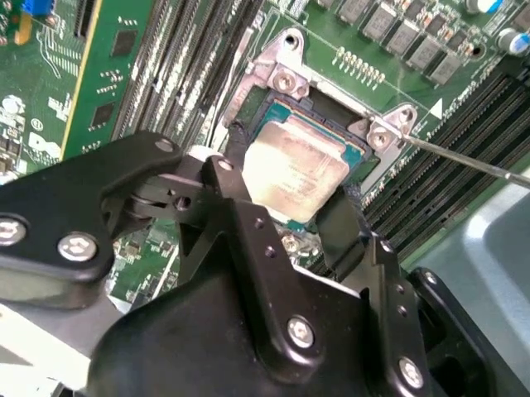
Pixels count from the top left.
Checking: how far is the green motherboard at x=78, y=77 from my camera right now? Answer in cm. 10.3 centimeters
